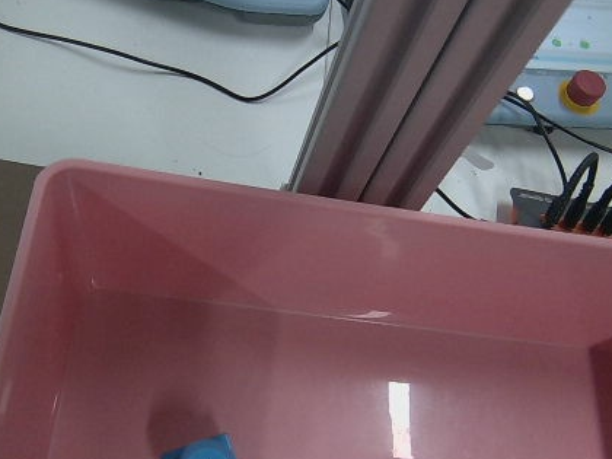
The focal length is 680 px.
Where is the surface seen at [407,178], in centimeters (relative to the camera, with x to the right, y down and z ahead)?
(4.6, -2.3, 31.3)

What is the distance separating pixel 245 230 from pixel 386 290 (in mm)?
86

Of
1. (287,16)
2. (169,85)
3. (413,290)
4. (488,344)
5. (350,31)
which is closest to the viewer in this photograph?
(350,31)

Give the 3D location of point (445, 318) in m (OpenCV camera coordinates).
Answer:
(0.074, 0.048, 0.364)

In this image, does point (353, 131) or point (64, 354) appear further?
point (64, 354)

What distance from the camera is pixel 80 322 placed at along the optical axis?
33.4cm

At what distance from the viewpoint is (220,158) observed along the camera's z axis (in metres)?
0.53

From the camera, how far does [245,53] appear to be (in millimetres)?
589

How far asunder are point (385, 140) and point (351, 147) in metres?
0.02

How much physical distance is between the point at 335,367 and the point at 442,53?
0.17 m

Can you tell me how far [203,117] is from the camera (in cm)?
54.8

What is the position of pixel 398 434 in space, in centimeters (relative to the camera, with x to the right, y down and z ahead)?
(4.7, 10.4, 34.1)

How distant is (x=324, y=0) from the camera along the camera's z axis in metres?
0.59

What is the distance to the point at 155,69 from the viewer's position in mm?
562

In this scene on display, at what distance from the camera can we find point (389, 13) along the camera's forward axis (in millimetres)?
228

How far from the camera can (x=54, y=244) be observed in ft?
0.90

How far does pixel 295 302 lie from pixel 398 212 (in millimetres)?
94

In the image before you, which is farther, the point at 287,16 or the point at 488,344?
the point at 287,16

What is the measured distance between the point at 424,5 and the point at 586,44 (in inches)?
18.71

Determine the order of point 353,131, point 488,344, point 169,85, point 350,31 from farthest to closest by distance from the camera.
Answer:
point 169,85, point 488,344, point 353,131, point 350,31

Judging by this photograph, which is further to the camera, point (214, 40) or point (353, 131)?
point (214, 40)

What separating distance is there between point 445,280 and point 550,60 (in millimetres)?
369

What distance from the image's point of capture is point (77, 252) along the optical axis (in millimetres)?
309
